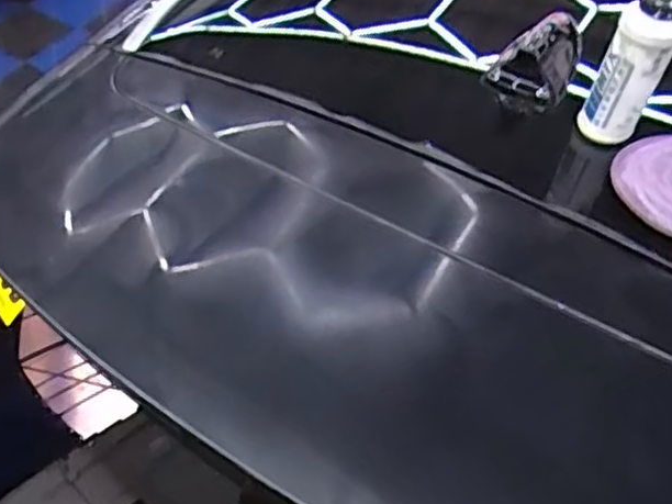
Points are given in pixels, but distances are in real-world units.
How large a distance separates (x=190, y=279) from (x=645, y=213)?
473mm

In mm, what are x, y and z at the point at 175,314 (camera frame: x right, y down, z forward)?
(-173, 67, 754)

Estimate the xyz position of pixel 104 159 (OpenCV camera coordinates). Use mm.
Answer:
(-296, -119, 900)

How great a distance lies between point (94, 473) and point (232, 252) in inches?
49.24

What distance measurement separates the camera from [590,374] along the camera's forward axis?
2.172 feet

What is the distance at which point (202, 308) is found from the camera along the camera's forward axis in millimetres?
767

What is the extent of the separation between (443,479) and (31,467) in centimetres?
156.5

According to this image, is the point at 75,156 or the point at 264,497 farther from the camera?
the point at 264,497

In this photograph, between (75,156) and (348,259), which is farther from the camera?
(75,156)

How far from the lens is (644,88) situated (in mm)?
783

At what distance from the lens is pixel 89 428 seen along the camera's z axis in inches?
71.19

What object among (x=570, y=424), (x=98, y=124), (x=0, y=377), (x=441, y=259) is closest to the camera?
(x=570, y=424)

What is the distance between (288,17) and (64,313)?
4.958ft

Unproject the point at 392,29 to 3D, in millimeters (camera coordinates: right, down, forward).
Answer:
(179, -721, 2385)

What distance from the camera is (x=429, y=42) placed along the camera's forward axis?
244.2cm

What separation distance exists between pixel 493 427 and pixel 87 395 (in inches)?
54.33

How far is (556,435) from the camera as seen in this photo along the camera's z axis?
0.668m

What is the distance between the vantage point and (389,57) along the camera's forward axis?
214.9 cm

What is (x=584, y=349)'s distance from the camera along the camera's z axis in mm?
669

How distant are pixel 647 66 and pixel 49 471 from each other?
67.10 inches

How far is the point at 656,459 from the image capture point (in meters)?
0.633

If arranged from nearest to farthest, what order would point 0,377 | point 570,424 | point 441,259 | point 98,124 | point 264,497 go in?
point 570,424, point 441,259, point 98,124, point 264,497, point 0,377
